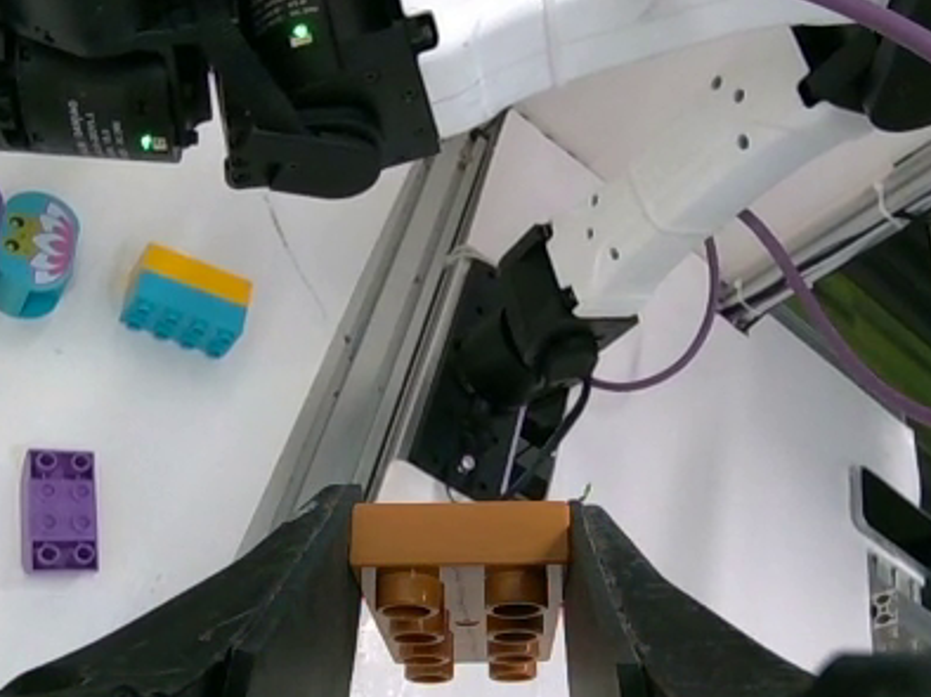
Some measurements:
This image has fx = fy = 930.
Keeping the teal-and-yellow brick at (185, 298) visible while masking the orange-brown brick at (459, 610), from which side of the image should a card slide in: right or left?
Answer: right
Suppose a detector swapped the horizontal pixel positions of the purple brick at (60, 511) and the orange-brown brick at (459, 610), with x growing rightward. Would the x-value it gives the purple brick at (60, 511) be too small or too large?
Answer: too large
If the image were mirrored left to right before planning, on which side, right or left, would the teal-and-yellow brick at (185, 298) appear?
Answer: right
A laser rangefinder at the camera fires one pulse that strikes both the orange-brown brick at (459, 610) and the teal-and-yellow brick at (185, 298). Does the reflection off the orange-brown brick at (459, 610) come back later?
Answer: no
